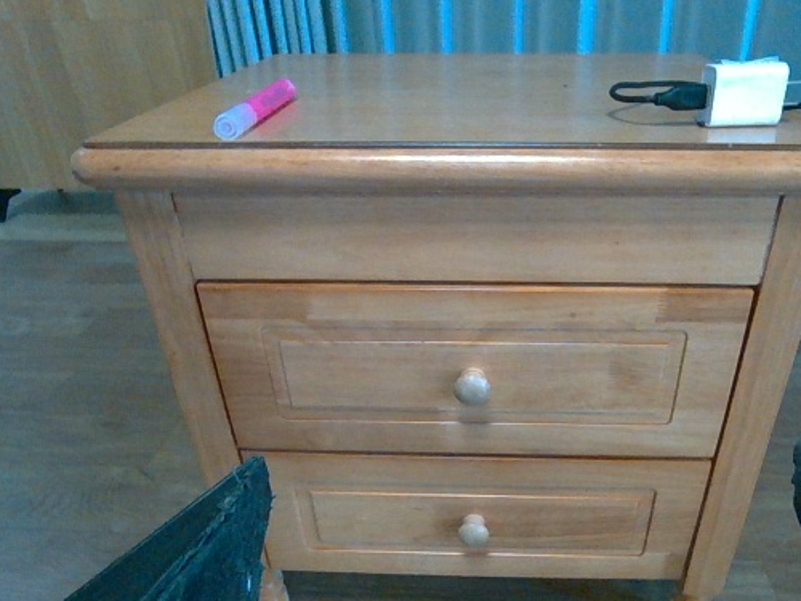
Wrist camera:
How much does the wrist need to advance for the fingertips to be even with the closed drawer at pixel (476, 372)? Tell me briefly. Answer: Something like 30.2 cm.
